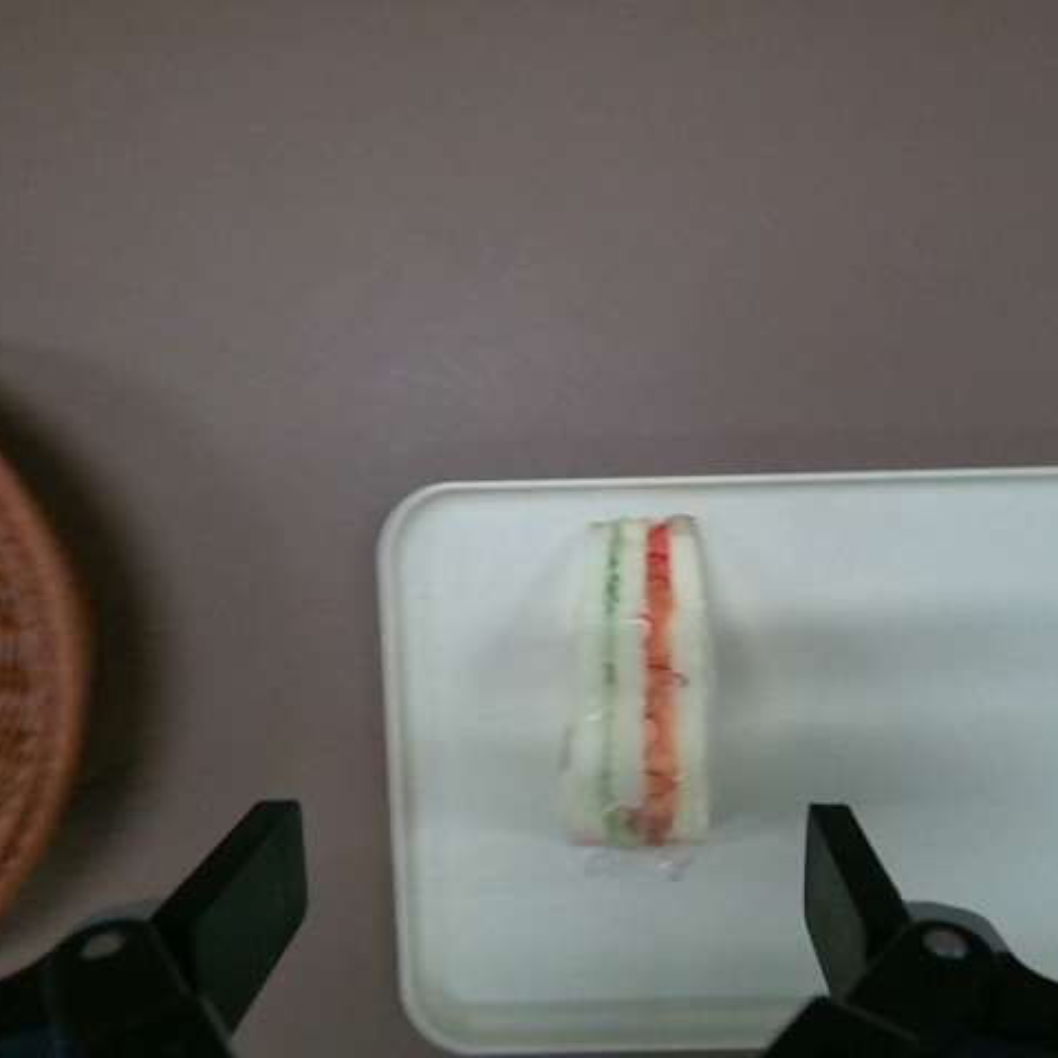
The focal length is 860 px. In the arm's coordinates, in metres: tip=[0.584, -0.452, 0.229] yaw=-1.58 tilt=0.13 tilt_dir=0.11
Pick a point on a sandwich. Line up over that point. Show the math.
Sandwich: pixel (640, 686)
Going straight down, the gripper lands at: (598, 657)
Error right in the picture: about 0.016 m
Error up in the picture: about -0.009 m
Picture right, in the arm's axes = (cos(yaw), sin(yaw)) = (cos(-1.58), sin(-1.58)) = (-0.009, -1.000)
Picture up, in the arm's axes = (-sin(yaw), cos(yaw)) = (1.000, -0.009)
Move = error right * picture right + error up * picture up = 0.016 * (-0.009, -1.000) + (-0.009) * (1.000, -0.009) = (-0.009, -0.016) m
New position = tip + move = (0.584, -0.452) + (-0.009, -0.016) = (0.575, -0.468) m
Distance to move = sqrt((-0.009)^2 + (-0.016)^2) = 0.018 m
Lined up to begin with (within 0.02 m)? 0.018 < 0.02, so yes
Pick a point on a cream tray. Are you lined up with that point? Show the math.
Cream tray: pixel (973, 706)
Going straight down, the gripper lands at: (598, 657)
Error right in the picture: about 0.170 m
Error up in the picture: about -0.034 m
Picture right, in the arm's axes = (cos(yaw), sin(yaw)) = (cos(-1.58), sin(-1.58)) = (-0.009, -1.000)
Picture up, in the arm's axes = (-sin(yaw), cos(yaw)) = (1.000, -0.009)
Move = error right * picture right + error up * picture up = 0.170 * (-0.009, -1.000) + (-0.034) * (1.000, -0.009) = (-0.036, -0.170) m
New position = tip + move = (0.584, -0.452) + (-0.036, -0.170) = (0.548, -0.622) m
Distance to move = sqrt((-0.036)^2 + (-0.170)^2) = 0.174 m
Lined up (within 0.02 m)? 0.174 >= 0.02, so no
